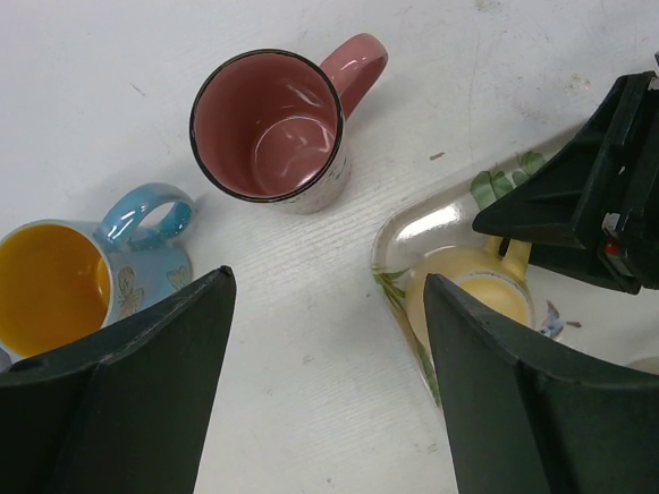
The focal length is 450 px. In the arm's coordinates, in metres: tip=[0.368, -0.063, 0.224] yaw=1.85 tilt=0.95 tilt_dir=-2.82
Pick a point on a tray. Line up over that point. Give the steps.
Tray: at (619, 328)
Where the gripper would land: (357, 269)
Offset right in the picture ≈ 0.199 m
Offset up in the picture ≈ -0.043 m
Picture right, in the arm's axes = (cos(yaw), sin(yaw)) = (cos(1.85), sin(1.85)) = (-0.276, 0.961)
Picture up, in the arm's axes = (-sin(yaw), cos(yaw)) = (-0.961, -0.276)
Move = offset right * picture right + offset up * picture up = 0.199 * (-0.276, 0.961) + (-0.043) * (-0.961, -0.276) = (-0.014, 0.203) m
New position = tip + move = (0.368, -0.063) + (-0.014, 0.203) = (0.354, 0.140) m
Length of the move = sqrt((-0.014)^2 + 0.203^2) = 0.203 m
Lined up before the move (within 0.02 m)? 0.203 >= 0.02, so no
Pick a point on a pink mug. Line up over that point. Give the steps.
Pink mug: at (271, 111)
Where the gripper would land: (357, 269)
Offset right in the picture ≈ -0.061 m
Offset up in the picture ≈ 0.116 m
Picture right, in the arm's axes = (cos(yaw), sin(yaw)) = (cos(1.85), sin(1.85)) = (-0.276, 0.961)
Picture up, in the arm's axes = (-sin(yaw), cos(yaw)) = (-0.961, -0.276)
Move = offset right * picture right + offset up * picture up = -0.061 * (-0.276, 0.961) + 0.116 * (-0.961, -0.276) = (-0.095, -0.091) m
New position = tip + move = (0.368, -0.063) + (-0.095, -0.091) = (0.273, -0.154) m
Length of the move = sqrt((-0.095)^2 + (-0.091)^2) = 0.132 m
Lined up before the move (within 0.02 m)? 0.132 >= 0.02, so no
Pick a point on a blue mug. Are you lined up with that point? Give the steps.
Blue mug: at (62, 279)
Where the gripper would land: (357, 269)
Offset right in the picture ≈ -0.201 m
Offset up in the picture ≈ -0.007 m
Picture right, in the arm's axes = (cos(yaw), sin(yaw)) = (cos(1.85), sin(1.85)) = (-0.276, 0.961)
Picture up, in the arm's axes = (-sin(yaw), cos(yaw)) = (-0.961, -0.276)
Move = offset right * picture right + offset up * picture up = -0.201 * (-0.276, 0.961) + (-0.007) * (-0.961, -0.276) = (0.062, -0.191) m
New position = tip + move = (0.368, -0.063) + (0.062, -0.191) = (0.430, -0.254) m
Length of the move = sqrt(0.062^2 + (-0.191)^2) = 0.201 m
Lined up (within 0.02 m)? 0.201 >= 0.02, so no
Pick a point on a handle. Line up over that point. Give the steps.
Handle: at (355, 66)
Where the gripper would land: (357, 269)
Offset right in the picture ≈ 0.004 m
Offset up in the picture ≈ 0.119 m
Picture right, in the arm's axes = (cos(yaw), sin(yaw)) = (cos(1.85), sin(1.85)) = (-0.276, 0.961)
Picture up, in the arm's axes = (-sin(yaw), cos(yaw)) = (-0.961, -0.276)
Move = offset right * picture right + offset up * picture up = 0.004 * (-0.276, 0.961) + 0.119 * (-0.961, -0.276) = (-0.115, -0.029) m
New position = tip + move = (0.368, -0.063) + (-0.115, -0.029) = (0.253, -0.092) m
Length of the move = sqrt((-0.115)^2 + (-0.029)^2) = 0.119 m
Lined up before the move (within 0.02 m)? 0.119 >= 0.02, so no
